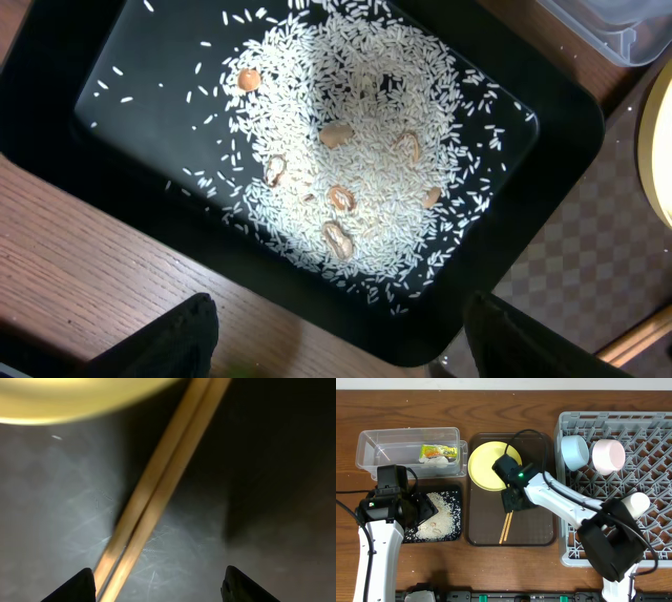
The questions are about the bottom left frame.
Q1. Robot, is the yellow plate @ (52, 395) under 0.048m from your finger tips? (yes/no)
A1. no

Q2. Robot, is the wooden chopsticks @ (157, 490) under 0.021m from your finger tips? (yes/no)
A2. no

